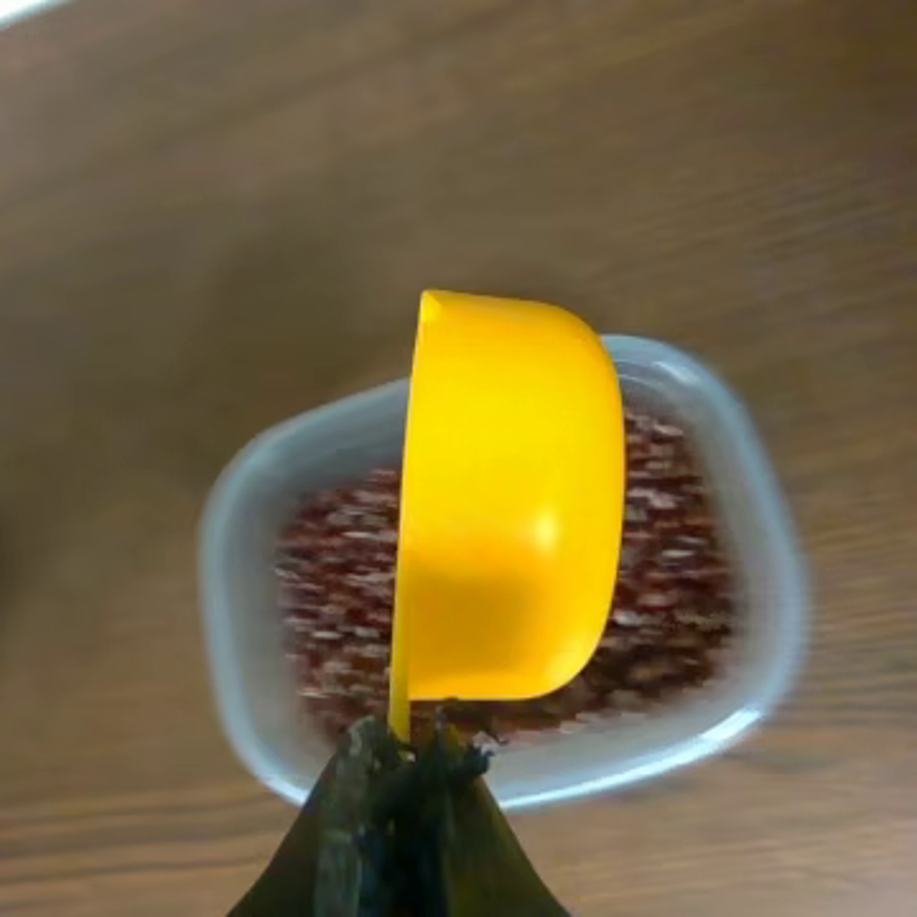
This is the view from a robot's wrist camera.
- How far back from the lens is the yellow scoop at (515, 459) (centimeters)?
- roughly 10.7 cm
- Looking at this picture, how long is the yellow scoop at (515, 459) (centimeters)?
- roughly 5.7 cm
